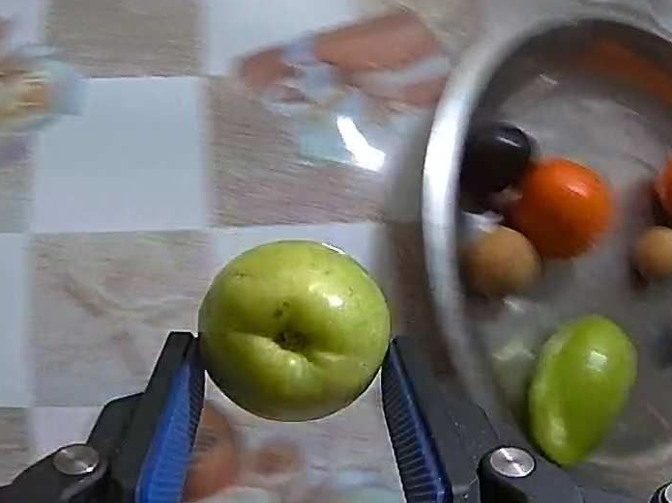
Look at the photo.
How far back from the lens is the green apple? Roughly is fine.
4 in
Quick check: how far is the tabletop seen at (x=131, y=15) from the green apple seen at (x=292, y=343)? Roughly is fine.
7 in
Distance of the tabletop from the lens? Roughly is fine.
9 in
